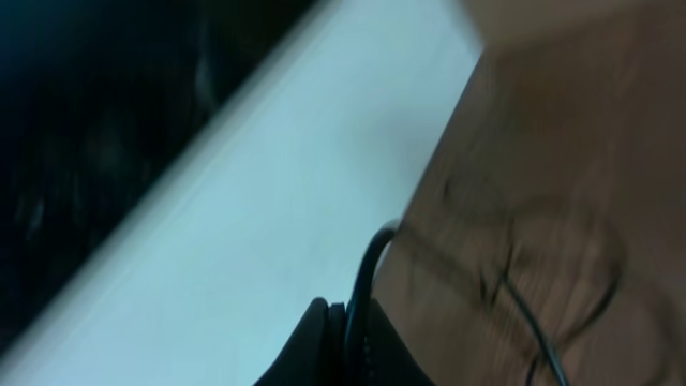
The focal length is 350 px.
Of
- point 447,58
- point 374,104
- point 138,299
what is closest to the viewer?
point 138,299

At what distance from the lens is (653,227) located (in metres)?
0.420

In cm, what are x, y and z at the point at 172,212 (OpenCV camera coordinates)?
(-22.6, 2.5, 45.1)

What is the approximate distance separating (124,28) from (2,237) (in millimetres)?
312

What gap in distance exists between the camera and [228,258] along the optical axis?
19.46 inches

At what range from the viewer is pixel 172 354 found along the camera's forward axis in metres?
0.439

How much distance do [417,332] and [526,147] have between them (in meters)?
0.388

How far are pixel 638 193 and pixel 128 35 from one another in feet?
2.406

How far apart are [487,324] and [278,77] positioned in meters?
0.487

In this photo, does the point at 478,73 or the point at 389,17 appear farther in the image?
the point at 478,73

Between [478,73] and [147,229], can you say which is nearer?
[147,229]

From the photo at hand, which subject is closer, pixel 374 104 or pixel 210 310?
pixel 210 310

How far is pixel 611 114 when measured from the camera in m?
0.565

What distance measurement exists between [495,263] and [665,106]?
34.2 centimetres

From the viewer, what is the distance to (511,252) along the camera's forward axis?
1.706 feet

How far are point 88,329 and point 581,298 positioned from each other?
1.899 ft

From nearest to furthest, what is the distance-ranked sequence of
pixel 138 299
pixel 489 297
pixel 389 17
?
pixel 138 299 < pixel 489 297 < pixel 389 17

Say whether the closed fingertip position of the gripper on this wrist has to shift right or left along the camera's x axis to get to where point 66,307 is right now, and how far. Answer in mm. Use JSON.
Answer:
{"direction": "left", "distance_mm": 311}

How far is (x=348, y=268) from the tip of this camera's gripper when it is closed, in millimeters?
546

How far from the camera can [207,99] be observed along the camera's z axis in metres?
0.514

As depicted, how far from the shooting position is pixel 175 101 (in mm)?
517

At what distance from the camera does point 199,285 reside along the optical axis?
0.467 meters

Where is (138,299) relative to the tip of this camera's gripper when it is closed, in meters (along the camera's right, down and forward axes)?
(-0.251, 0.095, 0.326)

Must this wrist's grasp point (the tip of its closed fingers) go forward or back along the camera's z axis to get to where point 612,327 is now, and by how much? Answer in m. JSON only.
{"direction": "forward", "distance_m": 0.287}

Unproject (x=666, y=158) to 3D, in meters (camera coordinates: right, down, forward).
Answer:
(0.431, -0.048, 0.464)

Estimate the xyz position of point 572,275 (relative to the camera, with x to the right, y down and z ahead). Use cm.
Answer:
(29.3, 10.5, 44.5)

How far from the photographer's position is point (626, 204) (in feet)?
1.504
